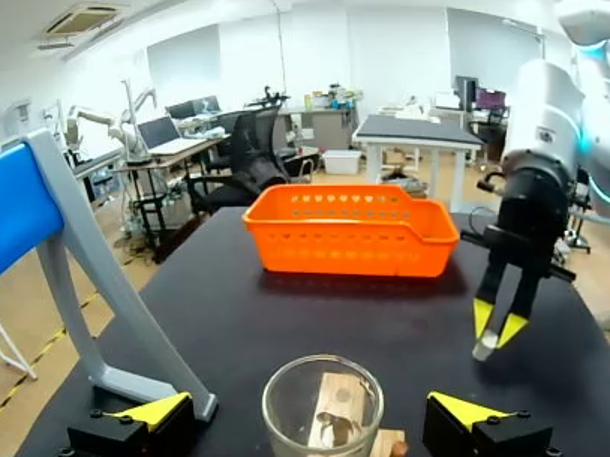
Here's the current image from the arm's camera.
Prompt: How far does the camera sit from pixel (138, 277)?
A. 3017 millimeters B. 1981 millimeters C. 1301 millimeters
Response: B.

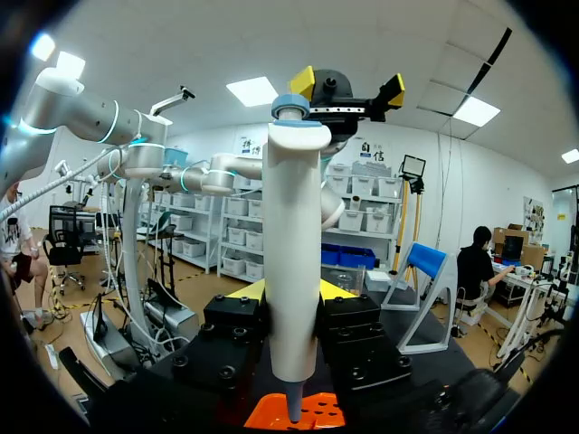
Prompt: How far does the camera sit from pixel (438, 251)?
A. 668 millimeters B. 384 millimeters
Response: B.

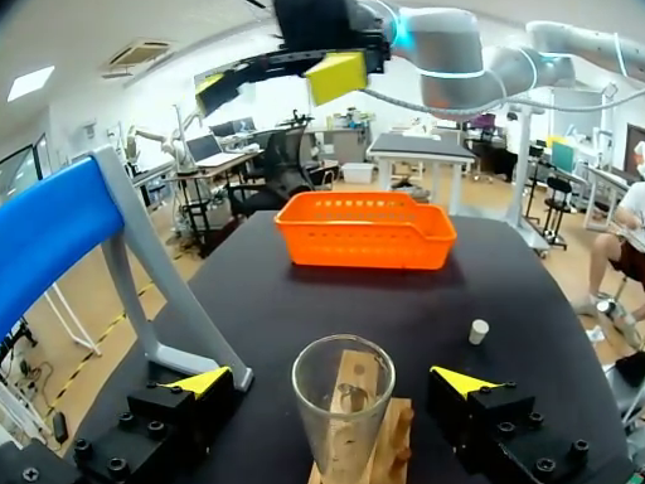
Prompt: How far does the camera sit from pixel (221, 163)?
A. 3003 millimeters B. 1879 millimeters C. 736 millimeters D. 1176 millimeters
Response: B.

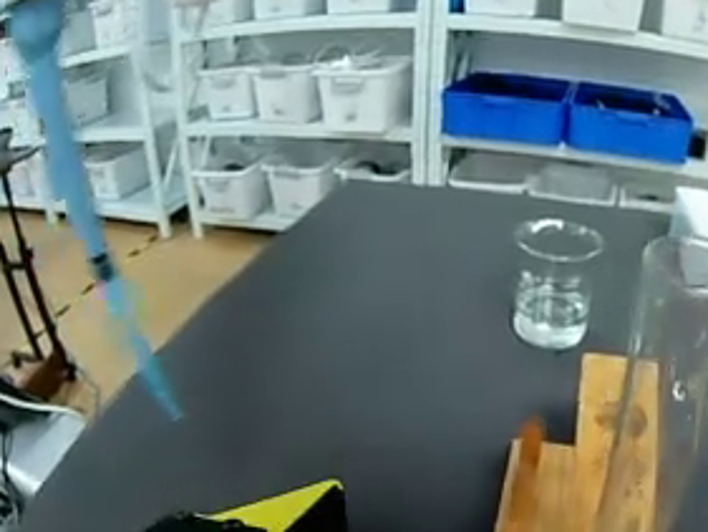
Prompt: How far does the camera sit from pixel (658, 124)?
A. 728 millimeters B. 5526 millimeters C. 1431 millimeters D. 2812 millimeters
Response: C.

